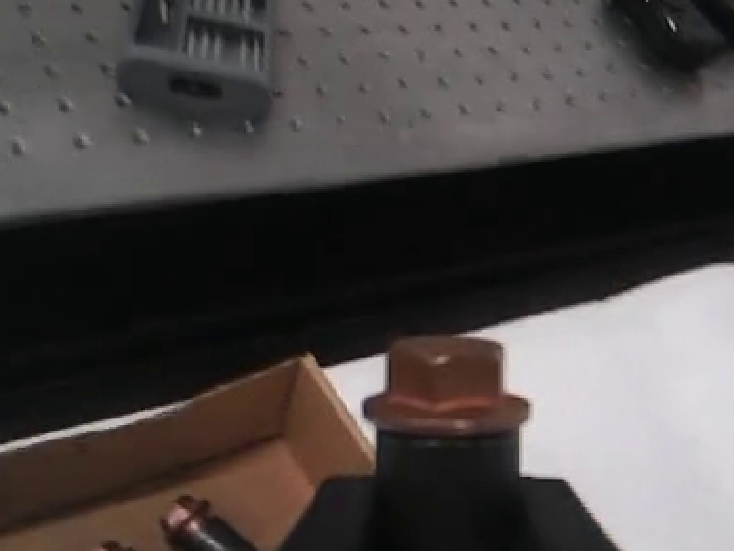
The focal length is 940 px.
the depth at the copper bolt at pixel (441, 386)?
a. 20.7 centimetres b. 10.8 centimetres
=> b
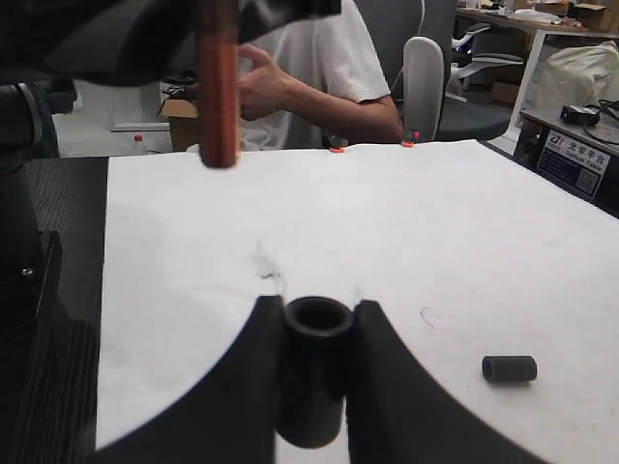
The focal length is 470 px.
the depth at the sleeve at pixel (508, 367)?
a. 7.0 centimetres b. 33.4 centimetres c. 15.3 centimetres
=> b
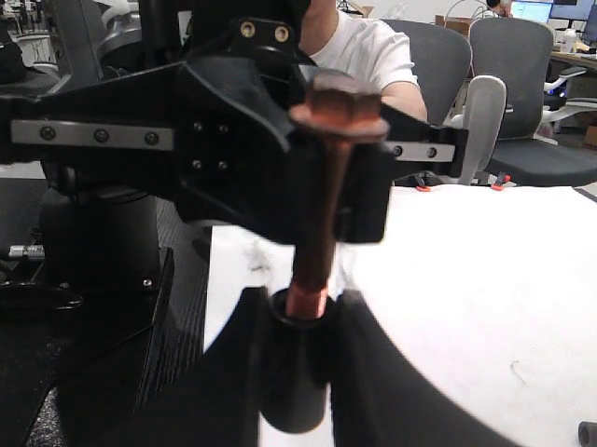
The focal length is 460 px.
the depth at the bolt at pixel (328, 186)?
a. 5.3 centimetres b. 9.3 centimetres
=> b
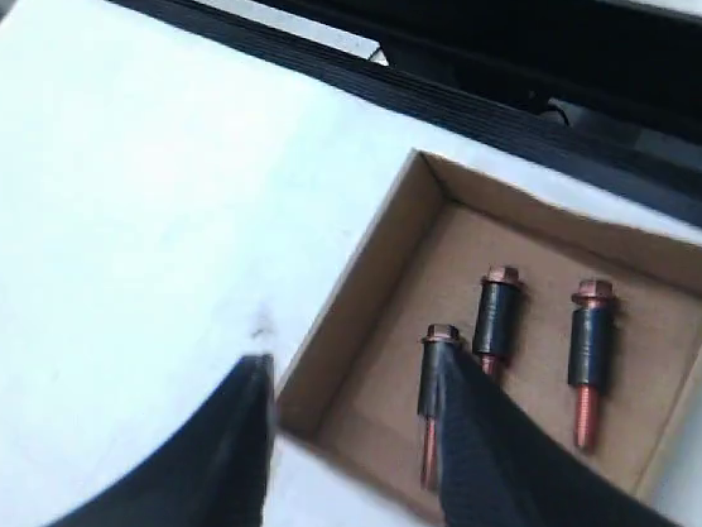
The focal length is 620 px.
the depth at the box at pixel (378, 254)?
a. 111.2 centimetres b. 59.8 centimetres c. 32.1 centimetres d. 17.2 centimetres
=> c
